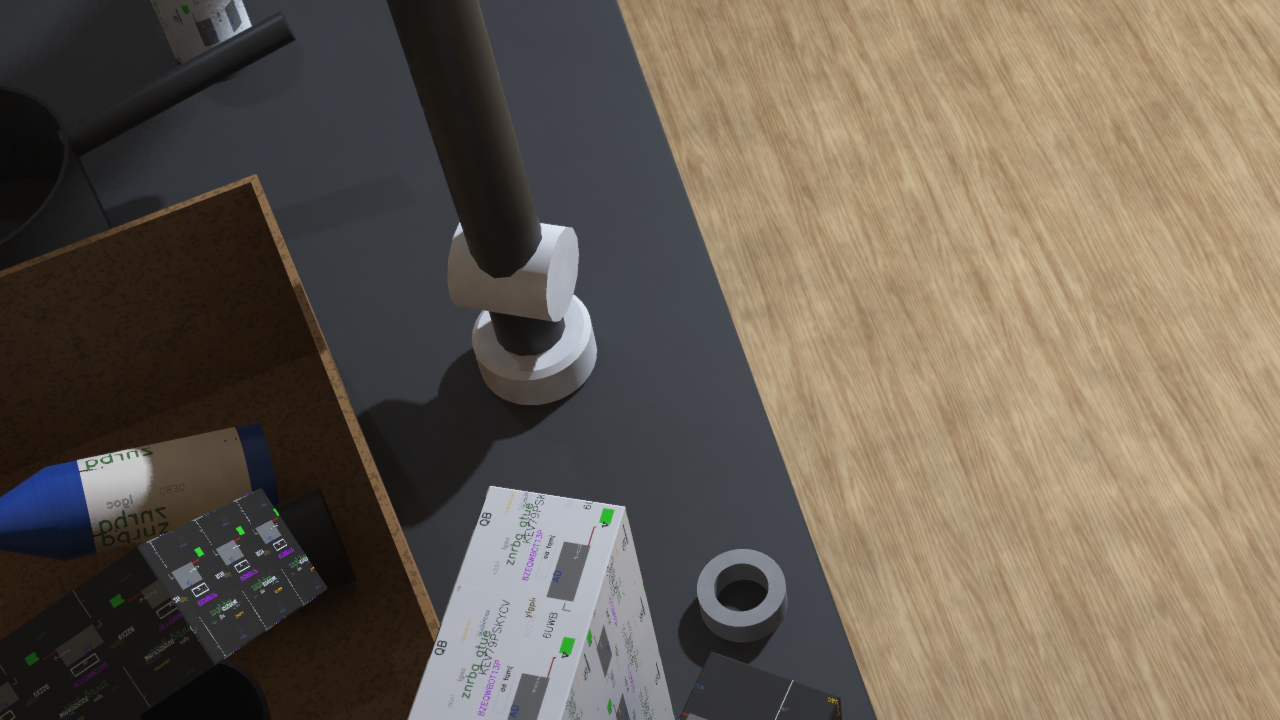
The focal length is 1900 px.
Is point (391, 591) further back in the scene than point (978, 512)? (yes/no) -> No.
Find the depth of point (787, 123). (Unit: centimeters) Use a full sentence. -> The photo places point (787, 123) at a depth of 219.6 cm.
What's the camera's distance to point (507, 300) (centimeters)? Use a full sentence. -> The depth of point (507, 300) is 114.6 cm.
